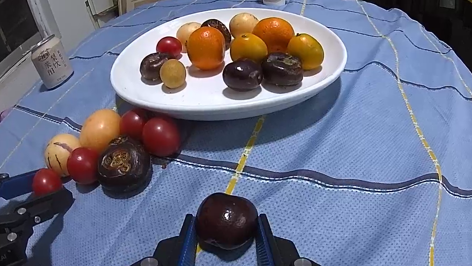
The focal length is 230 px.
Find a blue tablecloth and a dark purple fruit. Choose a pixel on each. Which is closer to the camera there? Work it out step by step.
Blue tablecloth: pixel (355, 148), depth ≈ 15.5 cm
Dark purple fruit: pixel (226, 220), depth ≈ 10.9 cm
Comparison: 10.9 < 15.5
Closer: dark purple fruit
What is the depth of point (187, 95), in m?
0.206
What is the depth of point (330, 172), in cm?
14.5
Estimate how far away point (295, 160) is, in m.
0.156
